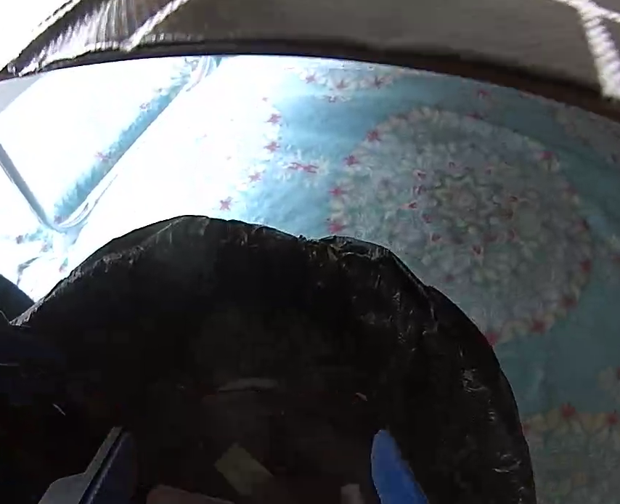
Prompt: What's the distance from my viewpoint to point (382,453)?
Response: 0.098 m

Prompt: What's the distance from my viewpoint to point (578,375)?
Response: 0.253 m

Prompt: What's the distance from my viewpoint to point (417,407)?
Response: 0.140 m

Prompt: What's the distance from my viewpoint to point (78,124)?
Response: 0.555 m

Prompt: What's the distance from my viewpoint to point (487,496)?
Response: 0.103 m

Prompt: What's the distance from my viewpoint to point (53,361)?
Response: 0.162 m

